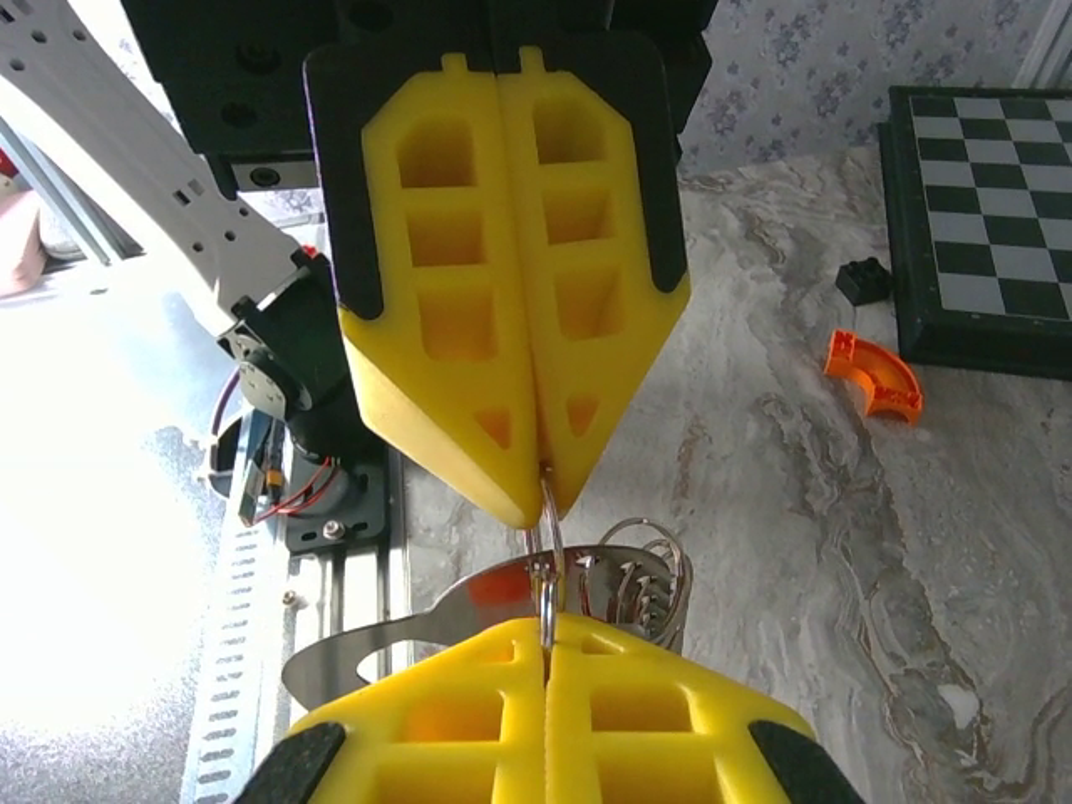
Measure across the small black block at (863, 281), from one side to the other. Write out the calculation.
Actual size ≈ 3.5 cm
Edge pixels: (859, 262), (868, 303)
Size in the image = √((868 − 859)² + (303 − 262)²) = 42 px
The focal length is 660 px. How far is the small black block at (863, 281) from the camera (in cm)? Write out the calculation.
Depth = focal length × actual size ÷ size in the image = 660 × 3.5 ÷ 42 = 55.0 cm
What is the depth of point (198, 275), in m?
0.358
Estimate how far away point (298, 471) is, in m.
0.473
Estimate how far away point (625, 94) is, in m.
0.095
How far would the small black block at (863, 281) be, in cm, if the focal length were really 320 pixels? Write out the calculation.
Depth = focal length × actual size ÷ size in the image = 320 × 3.5 ÷ 42 = 26.7 cm
